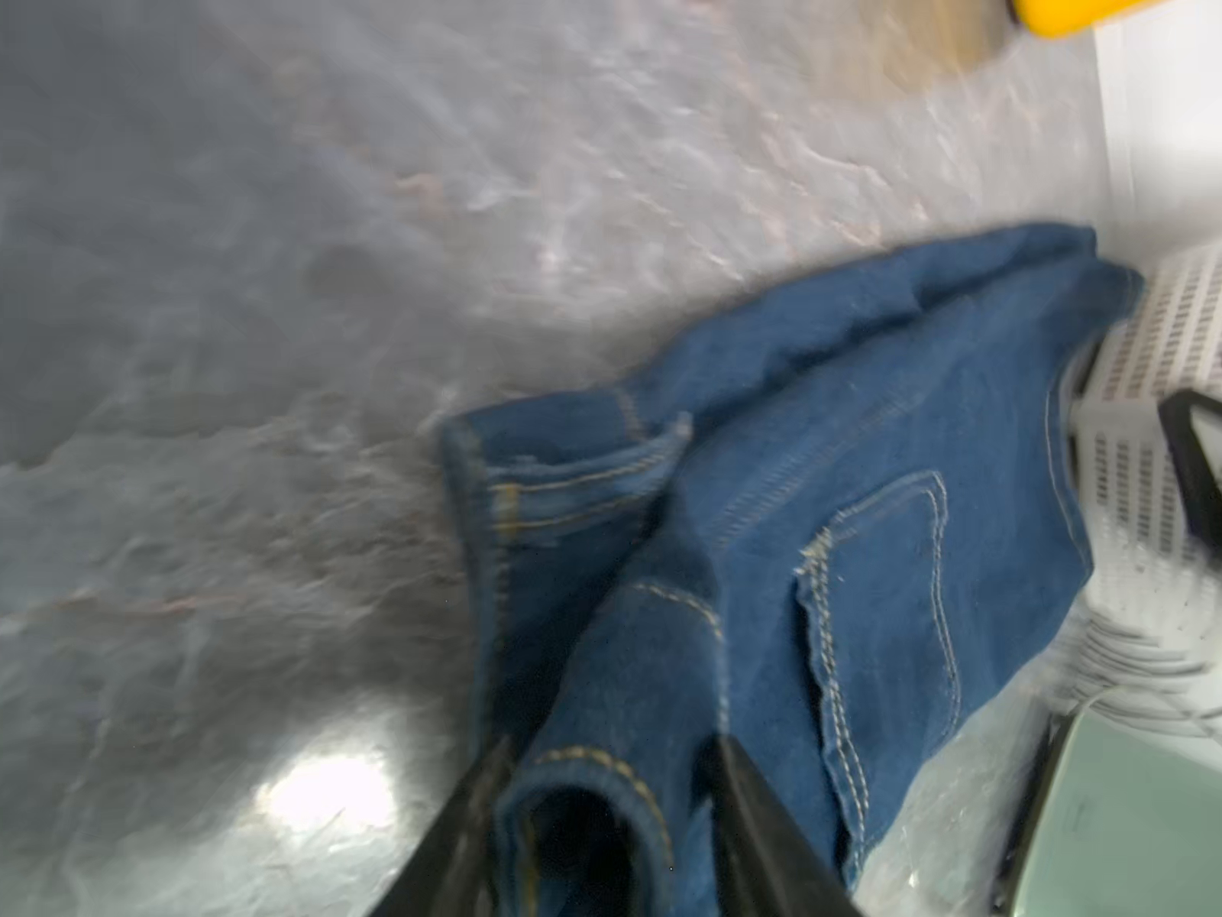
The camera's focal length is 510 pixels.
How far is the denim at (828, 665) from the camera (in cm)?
17.0
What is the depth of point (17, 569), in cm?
7.2
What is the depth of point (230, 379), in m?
0.083
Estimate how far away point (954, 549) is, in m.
0.244
